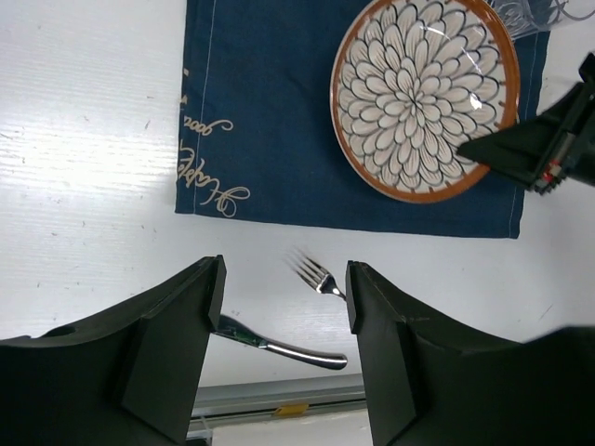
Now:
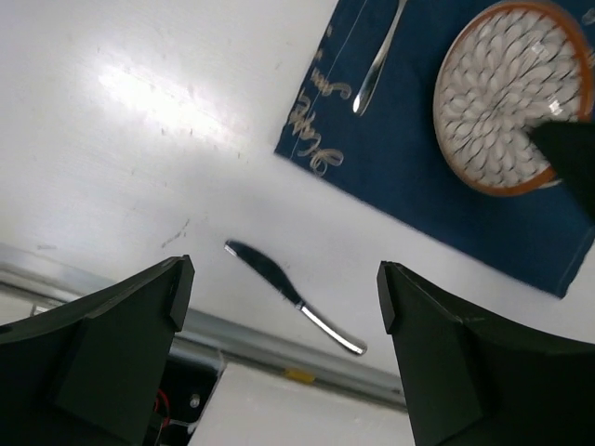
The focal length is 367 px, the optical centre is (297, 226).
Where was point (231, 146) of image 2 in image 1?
[130, 221]
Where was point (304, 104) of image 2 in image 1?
[188, 155]
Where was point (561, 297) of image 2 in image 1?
[516, 237]
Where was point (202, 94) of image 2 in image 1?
[79, 182]
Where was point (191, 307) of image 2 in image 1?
hidden
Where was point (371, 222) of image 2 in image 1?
[303, 239]
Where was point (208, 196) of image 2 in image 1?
[127, 278]
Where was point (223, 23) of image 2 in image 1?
[72, 105]
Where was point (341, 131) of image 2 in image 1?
[237, 164]
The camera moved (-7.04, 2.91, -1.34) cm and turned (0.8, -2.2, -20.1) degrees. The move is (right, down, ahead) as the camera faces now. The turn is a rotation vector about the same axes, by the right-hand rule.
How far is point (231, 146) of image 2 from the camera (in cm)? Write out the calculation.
Match in image 1: (130, 221)
Lens distortion: small
Without the rotation = (130, 221) rotated by (-0.8, 2.2, 20.1) degrees = (157, 172)
Shift in x = 157 - 231 = -74 px
Pixels from centre = 157 - 297 = -140 px
Depth = (focal length * move right - pixels from centre * move ahead) / shift = (367 * (-7.04) - (-140) * (-1.34)) / (-74) = (-2583.68 - 187.6) / (-74) = -2771.28 / (-74) = 37.4 cm
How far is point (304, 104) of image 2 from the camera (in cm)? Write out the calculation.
Match in image 1: (188, 155)
Lens distortion: small
Without the rotation = (188, 155) rotated by (-0.8, 2.2, 20.1) degrees = (233, 131)
Shift in x = 233 - 304 = -71 px
Pixels from centre = 233 - 297 = -64 px
Depth = (focal length * move right - pixels from centre * move ahead) / shift = (367 * (-7.04) - (-64) * (-1.34)) / (-71) = (-2583.68 - 85.76) / (-71) = -2669.44 / (-71) = 37.6 cm
